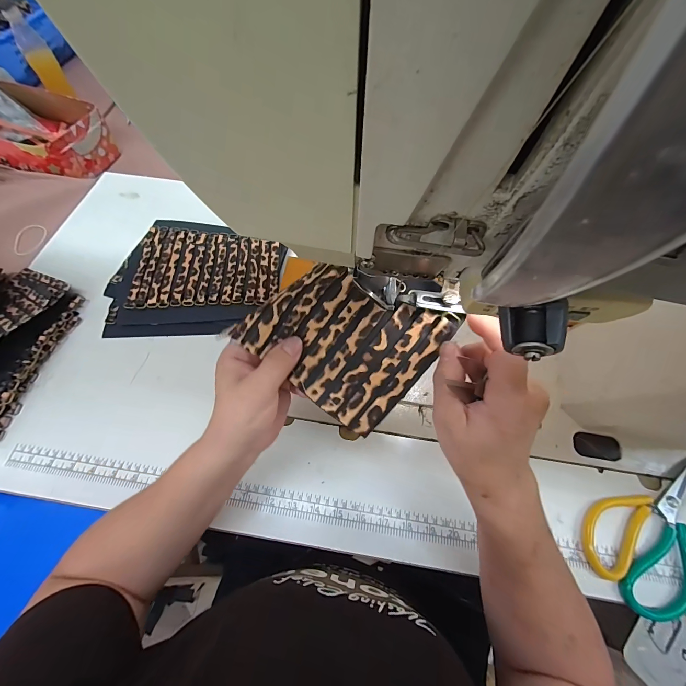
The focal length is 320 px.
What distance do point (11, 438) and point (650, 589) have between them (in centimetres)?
71.0

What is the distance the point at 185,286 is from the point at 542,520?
481 millimetres

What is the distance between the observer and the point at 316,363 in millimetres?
254

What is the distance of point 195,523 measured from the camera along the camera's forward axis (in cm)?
28.1

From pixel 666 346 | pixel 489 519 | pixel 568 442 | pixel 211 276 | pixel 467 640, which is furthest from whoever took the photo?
pixel 211 276

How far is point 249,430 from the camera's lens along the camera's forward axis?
241 mm

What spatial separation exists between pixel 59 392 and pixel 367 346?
1.344ft

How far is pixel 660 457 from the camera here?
0.387 m

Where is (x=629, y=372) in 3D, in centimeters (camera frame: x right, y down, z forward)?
(27.3, 2.8, 30.7)

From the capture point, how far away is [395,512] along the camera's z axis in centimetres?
35.6

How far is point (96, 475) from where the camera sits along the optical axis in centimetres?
36.1

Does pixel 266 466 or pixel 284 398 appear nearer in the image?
pixel 284 398

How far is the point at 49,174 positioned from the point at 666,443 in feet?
3.617

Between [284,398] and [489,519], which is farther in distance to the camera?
[284,398]

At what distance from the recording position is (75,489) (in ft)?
1.155

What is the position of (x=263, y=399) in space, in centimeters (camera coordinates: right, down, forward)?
(-5.8, 4.1, 23.7)

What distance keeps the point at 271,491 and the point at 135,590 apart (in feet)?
0.449

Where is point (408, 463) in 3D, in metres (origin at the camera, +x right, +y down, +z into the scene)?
(0.077, 0.142, 0.380)

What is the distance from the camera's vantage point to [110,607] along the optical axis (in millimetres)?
246

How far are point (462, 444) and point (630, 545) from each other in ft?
0.950

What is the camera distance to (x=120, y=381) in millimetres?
414

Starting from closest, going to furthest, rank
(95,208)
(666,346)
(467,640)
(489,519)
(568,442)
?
(489,519) → (666,346) → (467,640) → (568,442) → (95,208)

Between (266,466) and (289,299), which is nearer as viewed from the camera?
(289,299)
